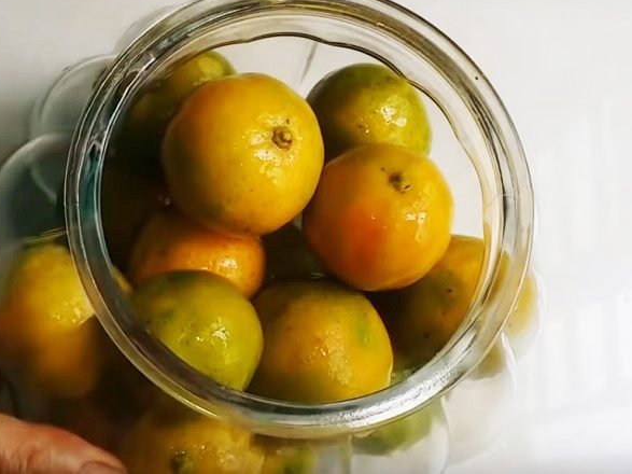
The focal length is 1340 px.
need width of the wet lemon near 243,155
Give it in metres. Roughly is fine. To fit around the wet lemon near 243,155, the fingers should spread 0.04 metres.
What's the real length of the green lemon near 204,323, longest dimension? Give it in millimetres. The maximum extent of the green lemon near 204,323 is roughly 31 millimetres.
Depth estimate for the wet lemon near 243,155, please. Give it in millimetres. The camera is separated from the wet lemon near 243,155 by 306 millimetres.
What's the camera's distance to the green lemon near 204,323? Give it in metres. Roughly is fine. From the viewpoint of this photo, the green lemon near 204,323 is 0.30 metres away.
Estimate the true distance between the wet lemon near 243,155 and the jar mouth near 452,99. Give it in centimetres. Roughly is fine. The Euclidean distance from the wet lemon near 243,155 to the jar mouth near 452,99 measures 7 centimetres.
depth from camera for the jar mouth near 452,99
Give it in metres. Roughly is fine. The z-distance from the camera to the jar mouth near 452,99 is 0.35 metres.
